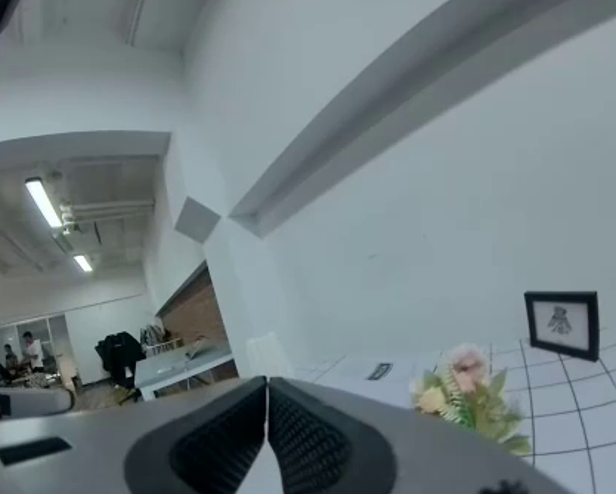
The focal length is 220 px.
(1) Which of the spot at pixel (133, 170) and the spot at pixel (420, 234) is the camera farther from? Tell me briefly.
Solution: It's the spot at pixel (133, 170).
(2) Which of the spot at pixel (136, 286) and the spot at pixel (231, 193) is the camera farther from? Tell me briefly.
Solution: It's the spot at pixel (136, 286).
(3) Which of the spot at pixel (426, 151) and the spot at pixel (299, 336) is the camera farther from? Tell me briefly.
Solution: It's the spot at pixel (299, 336).
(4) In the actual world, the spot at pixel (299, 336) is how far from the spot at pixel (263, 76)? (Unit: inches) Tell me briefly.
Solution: That's roughly 45.9 in.
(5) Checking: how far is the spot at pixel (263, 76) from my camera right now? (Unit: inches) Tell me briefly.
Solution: Around 30.3 in.
